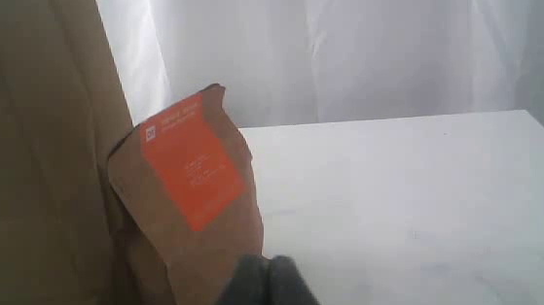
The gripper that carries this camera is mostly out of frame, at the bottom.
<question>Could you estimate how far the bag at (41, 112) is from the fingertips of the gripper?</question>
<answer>9 in</answer>
